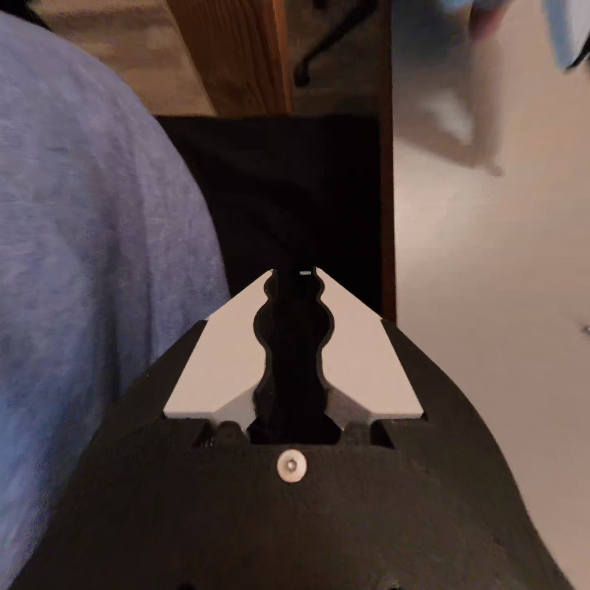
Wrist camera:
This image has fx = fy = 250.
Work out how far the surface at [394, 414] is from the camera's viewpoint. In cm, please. 6.3 cm
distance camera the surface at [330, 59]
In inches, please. 41.0 in
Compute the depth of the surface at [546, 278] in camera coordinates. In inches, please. 5.2 in
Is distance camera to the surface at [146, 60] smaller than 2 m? yes
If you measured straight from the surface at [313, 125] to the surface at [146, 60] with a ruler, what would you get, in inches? 57.2 in
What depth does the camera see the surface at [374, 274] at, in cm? 16.4 cm
